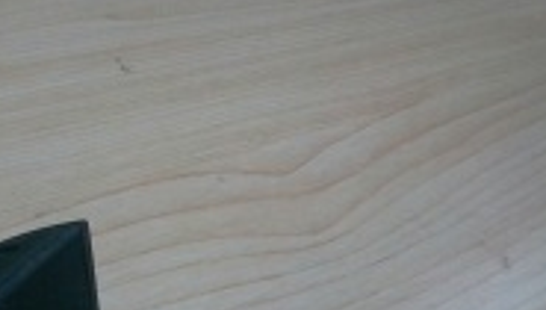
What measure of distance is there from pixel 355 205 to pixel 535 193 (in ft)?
0.18

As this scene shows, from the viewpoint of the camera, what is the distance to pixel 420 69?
235 millimetres

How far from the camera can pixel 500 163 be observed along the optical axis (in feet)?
0.63

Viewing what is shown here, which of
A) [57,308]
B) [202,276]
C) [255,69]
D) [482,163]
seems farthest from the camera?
[255,69]

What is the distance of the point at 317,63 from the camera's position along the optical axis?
9.33 inches

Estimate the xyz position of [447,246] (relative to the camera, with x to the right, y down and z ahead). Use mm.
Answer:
(47, 24, 166)

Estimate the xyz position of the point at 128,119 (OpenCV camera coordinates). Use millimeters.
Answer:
(-44, -10, 209)

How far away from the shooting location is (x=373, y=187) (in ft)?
0.60

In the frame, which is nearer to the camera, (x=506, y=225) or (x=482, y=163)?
(x=506, y=225)

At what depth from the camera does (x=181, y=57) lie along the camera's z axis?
23.9 centimetres

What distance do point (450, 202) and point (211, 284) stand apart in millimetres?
72

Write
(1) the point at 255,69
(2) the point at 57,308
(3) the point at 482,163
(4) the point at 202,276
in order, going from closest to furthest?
(2) the point at 57,308
(4) the point at 202,276
(3) the point at 482,163
(1) the point at 255,69

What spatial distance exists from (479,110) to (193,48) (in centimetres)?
10.5

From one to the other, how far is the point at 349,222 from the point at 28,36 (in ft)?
0.47

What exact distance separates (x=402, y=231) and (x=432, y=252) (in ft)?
0.03

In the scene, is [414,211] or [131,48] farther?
[131,48]

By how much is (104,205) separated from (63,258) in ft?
0.33

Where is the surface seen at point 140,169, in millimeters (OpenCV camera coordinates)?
(-37, 5, 191)

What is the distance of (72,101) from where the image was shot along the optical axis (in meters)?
0.22

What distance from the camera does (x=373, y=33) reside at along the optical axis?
255 millimetres

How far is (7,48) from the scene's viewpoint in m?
0.24

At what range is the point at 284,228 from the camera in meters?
0.17
